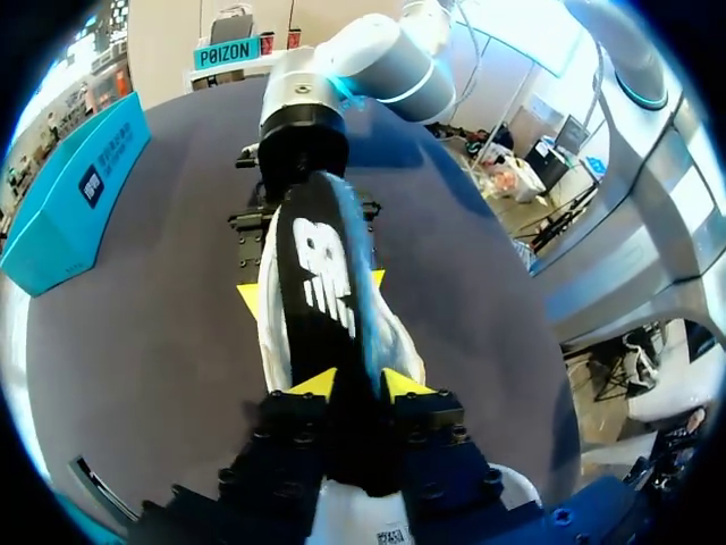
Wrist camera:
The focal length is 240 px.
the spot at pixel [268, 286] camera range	0.127 m
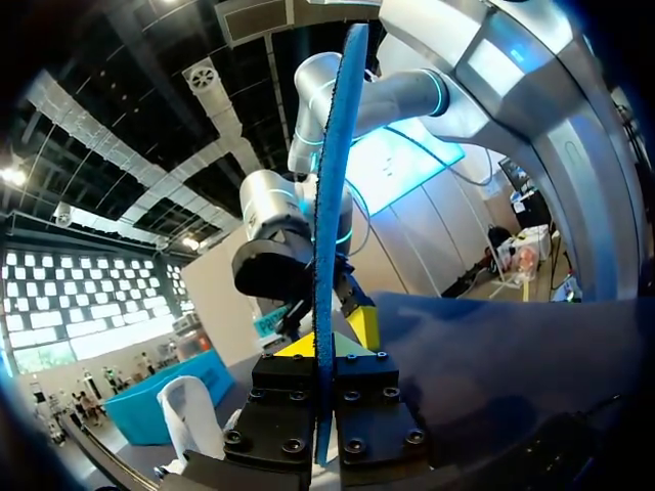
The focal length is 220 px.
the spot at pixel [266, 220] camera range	0.288 m
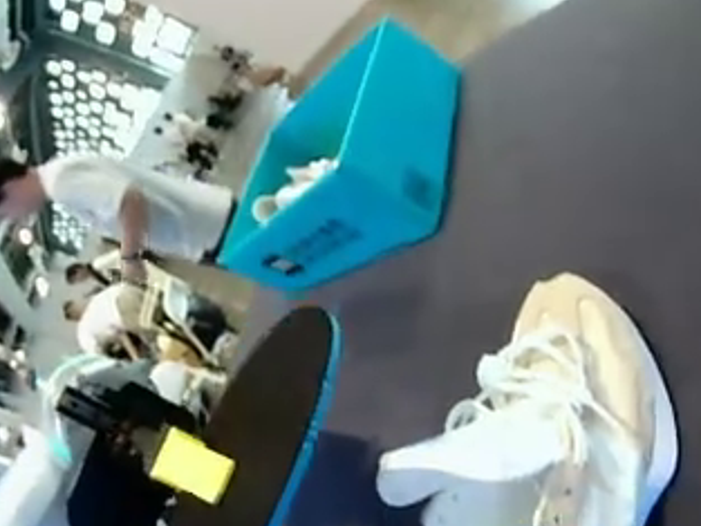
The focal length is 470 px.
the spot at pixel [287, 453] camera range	0.170 m
